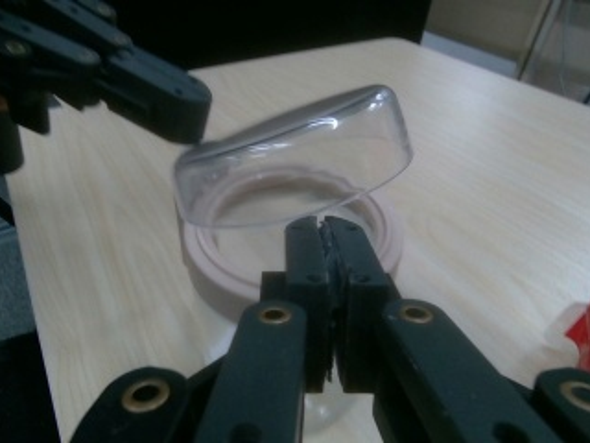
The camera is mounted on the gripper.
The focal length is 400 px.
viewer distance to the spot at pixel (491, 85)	511 mm.
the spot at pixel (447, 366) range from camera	57 mm.
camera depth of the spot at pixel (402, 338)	63 mm.
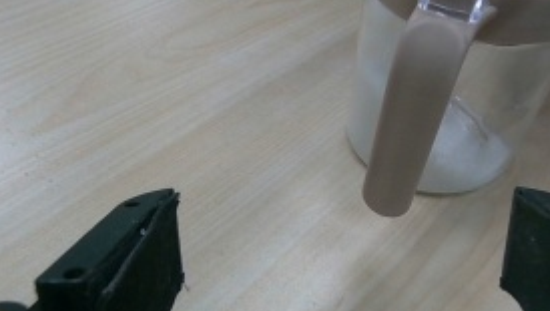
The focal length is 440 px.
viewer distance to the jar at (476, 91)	144 mm.
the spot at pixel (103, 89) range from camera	238 mm.
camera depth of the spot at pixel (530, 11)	119 mm.
